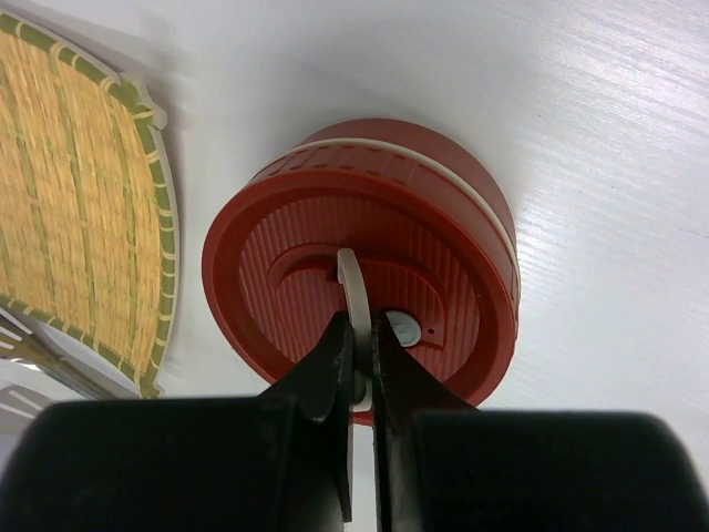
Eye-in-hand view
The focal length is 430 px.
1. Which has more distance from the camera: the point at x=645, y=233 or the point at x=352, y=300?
point at x=645, y=233
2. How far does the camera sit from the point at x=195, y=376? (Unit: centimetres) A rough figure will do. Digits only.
31
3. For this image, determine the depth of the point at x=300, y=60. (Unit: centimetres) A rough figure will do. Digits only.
17
